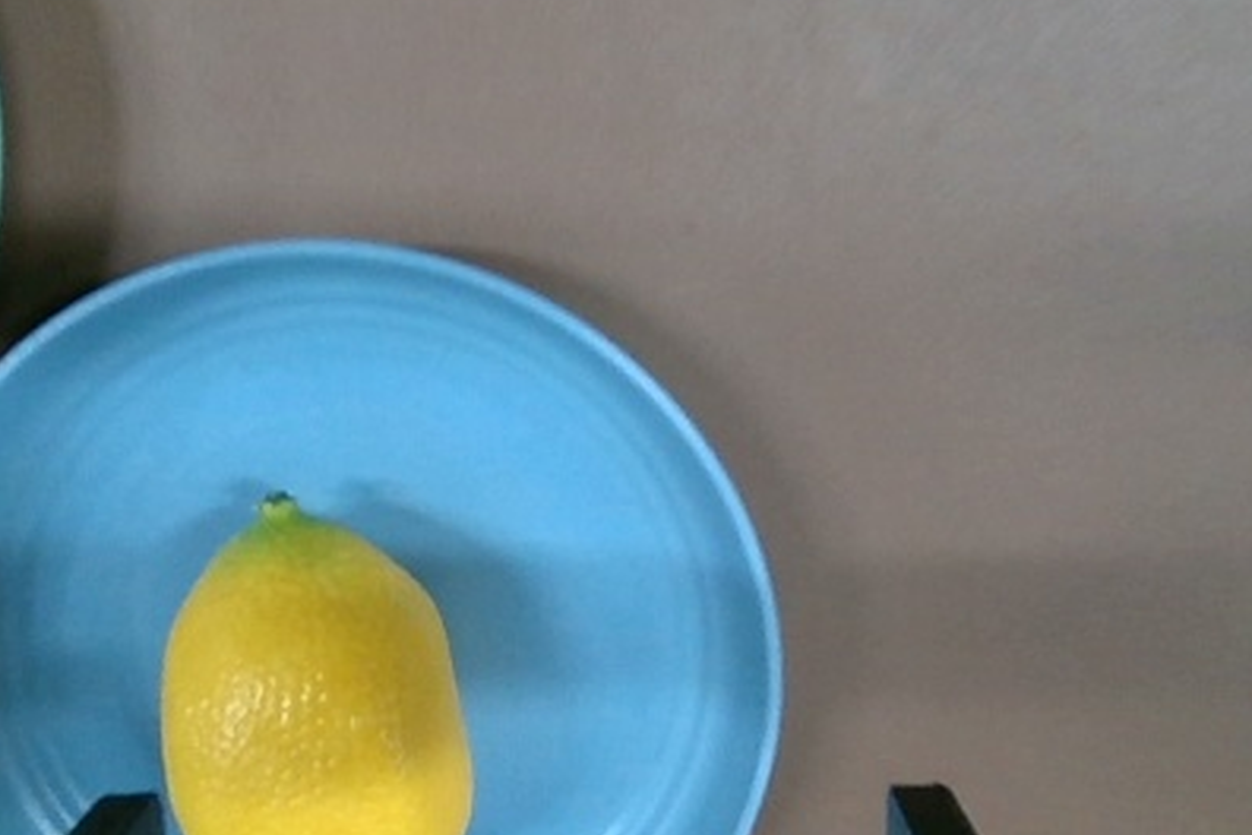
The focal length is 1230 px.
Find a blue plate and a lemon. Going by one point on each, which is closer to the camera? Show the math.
Blue plate: at (605, 513), depth ≈ 27.3 cm
Lemon: at (317, 713), depth ≈ 23.1 cm
Comparison: 23.1 < 27.3
Answer: lemon
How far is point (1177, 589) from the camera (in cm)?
29.1
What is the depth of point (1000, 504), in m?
0.287
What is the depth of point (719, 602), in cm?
27.1
